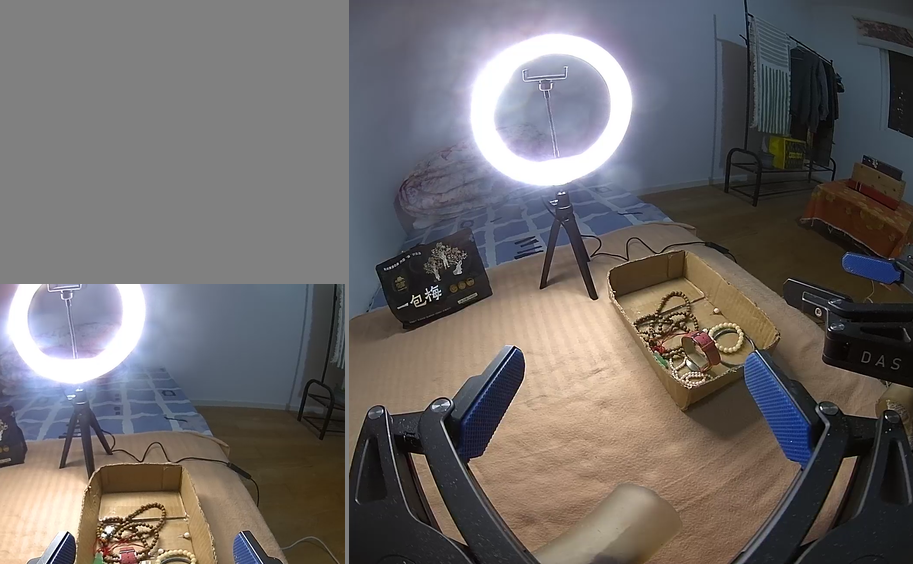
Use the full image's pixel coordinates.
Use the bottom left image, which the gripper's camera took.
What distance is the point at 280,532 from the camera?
0.777 m

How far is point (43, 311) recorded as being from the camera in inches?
51.68

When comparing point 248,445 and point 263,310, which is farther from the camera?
point 263,310

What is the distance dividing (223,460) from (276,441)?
3.328 ft

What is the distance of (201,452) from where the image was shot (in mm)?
622

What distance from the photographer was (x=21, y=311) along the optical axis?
1.181ft

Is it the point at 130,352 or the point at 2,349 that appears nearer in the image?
the point at 130,352

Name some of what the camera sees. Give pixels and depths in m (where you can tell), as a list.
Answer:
- cream bead bracelet (177, 563)
- green pendant (99, 562): 0.294 m
- open cardboard box (205, 522): 0.323 m
- wooden floor (316, 483): 1.075 m
- black tripod (86, 438): 0.471 m

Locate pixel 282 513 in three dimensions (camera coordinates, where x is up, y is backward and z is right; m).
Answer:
(-0.348, -0.870, 0.458)

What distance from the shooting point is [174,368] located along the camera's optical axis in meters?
1.774

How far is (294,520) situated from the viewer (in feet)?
2.746

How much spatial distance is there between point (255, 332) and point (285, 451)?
0.963 meters

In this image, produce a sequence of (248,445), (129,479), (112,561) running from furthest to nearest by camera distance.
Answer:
(248,445) > (129,479) > (112,561)

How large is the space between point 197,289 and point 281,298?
2.281 ft

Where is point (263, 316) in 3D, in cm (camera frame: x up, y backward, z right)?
(87.1, -168.5, 71.8)

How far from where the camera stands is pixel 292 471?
116.5 cm

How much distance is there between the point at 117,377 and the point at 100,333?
0.879 feet

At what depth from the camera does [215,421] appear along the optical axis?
166.3cm
